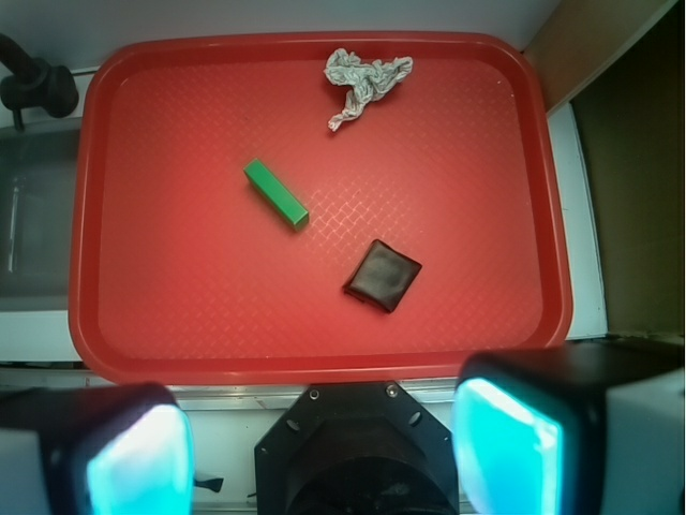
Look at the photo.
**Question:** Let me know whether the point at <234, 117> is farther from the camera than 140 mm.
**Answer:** Yep

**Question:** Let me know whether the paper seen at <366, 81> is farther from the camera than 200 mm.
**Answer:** Yep

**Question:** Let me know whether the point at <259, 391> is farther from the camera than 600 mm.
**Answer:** Nope

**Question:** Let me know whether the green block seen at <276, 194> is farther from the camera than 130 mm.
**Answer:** Yep

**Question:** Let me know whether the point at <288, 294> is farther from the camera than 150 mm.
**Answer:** Yep

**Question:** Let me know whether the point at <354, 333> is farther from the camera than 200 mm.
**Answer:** Yep

